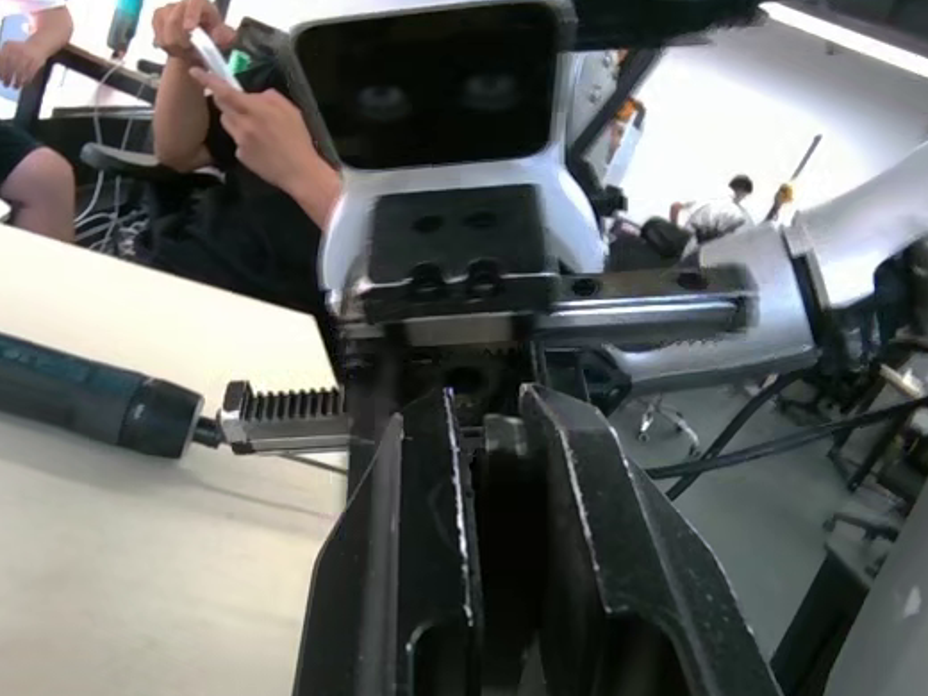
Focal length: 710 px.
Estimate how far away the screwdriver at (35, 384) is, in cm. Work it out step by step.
Real size: about 3.6 cm
Edges: (26, 419), (46, 348)
Size in pixels = sqrt((46 - 26)^2 + (419 - 348)^2) = 74 px
Depth = focal length * real size / size in pixels = 710 * 3.6 / 74 = 34.5 cm
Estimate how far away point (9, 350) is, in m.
0.344
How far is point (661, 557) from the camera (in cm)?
6.4
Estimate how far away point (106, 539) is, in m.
0.303
